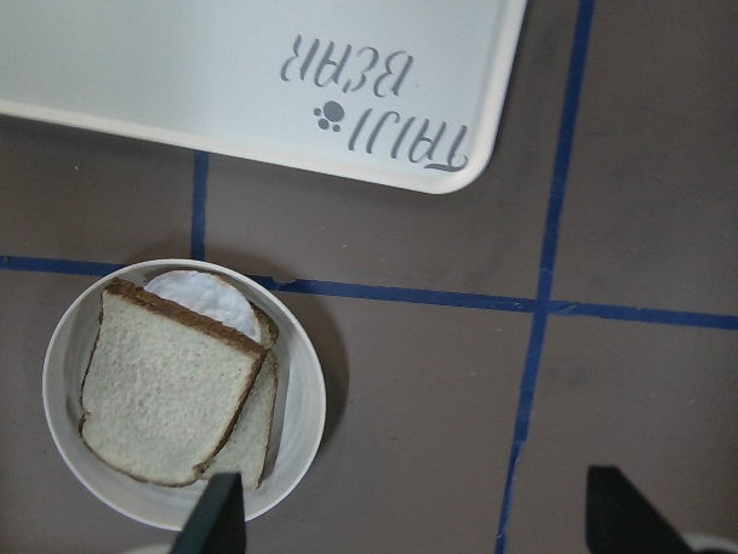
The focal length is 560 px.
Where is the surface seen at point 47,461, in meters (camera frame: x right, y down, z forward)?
(-0.249, 0.143, 0.436)

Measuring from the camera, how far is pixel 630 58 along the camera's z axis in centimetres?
36.4

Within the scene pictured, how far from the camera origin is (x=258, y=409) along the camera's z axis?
402 mm

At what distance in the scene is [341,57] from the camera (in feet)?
1.208

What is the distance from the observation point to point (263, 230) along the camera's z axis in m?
0.395

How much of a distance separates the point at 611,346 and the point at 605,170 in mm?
123

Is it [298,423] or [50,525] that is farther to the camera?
[50,525]

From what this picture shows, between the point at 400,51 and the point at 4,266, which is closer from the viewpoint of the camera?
the point at 400,51

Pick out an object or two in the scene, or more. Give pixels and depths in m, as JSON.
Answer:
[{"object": "bread", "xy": [171, 397], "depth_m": 0.376}, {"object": "plate", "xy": [303, 401], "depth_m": 0.407}]

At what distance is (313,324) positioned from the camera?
1.334 feet

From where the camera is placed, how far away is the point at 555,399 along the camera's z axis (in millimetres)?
407

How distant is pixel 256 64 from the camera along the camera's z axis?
37.1cm

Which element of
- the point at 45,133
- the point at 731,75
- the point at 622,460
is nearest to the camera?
the point at 731,75

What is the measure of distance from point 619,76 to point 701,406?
239 millimetres

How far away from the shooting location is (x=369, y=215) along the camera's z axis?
38.9cm

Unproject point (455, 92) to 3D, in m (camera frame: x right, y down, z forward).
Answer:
(0.056, -0.121, 0.369)

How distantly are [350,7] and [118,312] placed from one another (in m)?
0.244

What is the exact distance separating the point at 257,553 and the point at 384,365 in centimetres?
18.6
